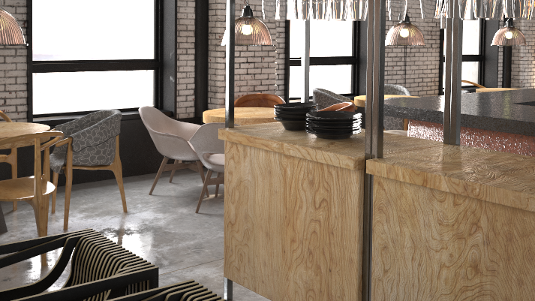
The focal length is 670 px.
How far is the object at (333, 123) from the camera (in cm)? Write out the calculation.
Endpoints: (306, 123), (361, 123)
Real span ≈ 29.8 cm
Span in the image = 361 - 306 = 55 px
Depth = focal length × real span / span in the image = 670 × 29.8 / 55 = 363.0 cm
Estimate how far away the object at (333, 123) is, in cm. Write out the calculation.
Endpoints: (306, 122), (361, 122)
Real span ≈ 30.0 cm
Span in the image = 361 - 306 = 55 px
Depth = focal length × real span / span in the image = 670 × 30.0 / 55 = 365.5 cm
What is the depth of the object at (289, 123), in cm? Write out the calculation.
Endpoints: (278, 120), (305, 120)
Real span ≈ 15.8 cm
Span in the image = 305 - 278 = 27 px
Depth = focal length × real span / span in the image = 670 × 15.8 / 27 = 392.1 cm
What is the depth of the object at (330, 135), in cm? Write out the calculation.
Endpoints: (306, 132), (352, 133)
Real span ≈ 25.2 cm
Span in the image = √((352 - 306)² + (133 - 132)²) = 46 px
Depth = focal length × real span / span in the image = 670 × 25.2 / 46 = 367.0 cm
